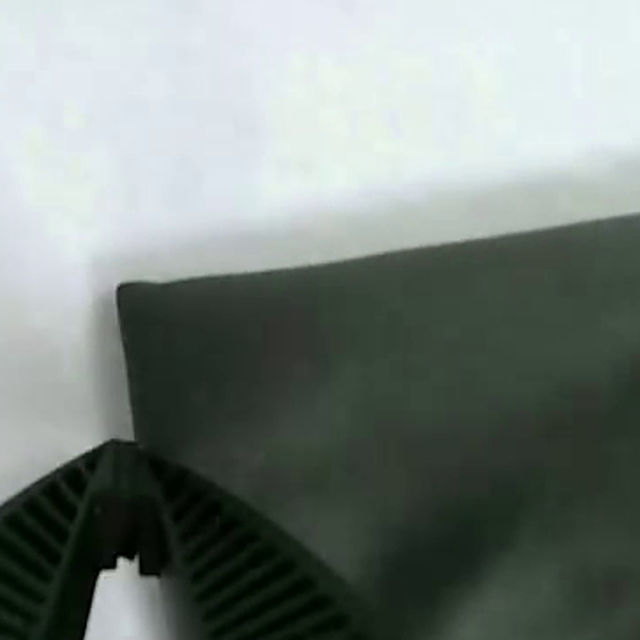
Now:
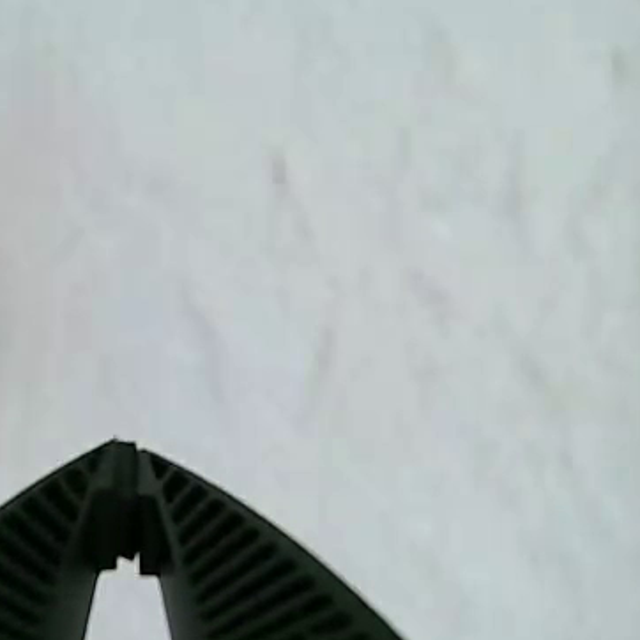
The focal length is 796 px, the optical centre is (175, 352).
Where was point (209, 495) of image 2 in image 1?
on the gripper
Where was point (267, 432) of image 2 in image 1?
out of view
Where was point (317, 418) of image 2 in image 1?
out of view
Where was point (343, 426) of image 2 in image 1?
out of view
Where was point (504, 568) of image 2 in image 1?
out of view
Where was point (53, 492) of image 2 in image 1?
on the gripper
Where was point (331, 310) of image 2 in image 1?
out of view
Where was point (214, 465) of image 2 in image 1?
out of view
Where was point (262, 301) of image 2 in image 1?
out of view
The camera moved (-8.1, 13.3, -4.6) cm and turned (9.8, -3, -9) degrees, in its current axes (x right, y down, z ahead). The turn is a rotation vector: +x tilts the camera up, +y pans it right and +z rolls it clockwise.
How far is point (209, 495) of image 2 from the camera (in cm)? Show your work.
In image 1: it moves with the camera, so can't triangulate
Estimated depth ~ 11.5 cm
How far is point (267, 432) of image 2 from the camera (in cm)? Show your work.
In image 1: out of view, so can't triangulate
Estimated depth ~ 18.7 cm
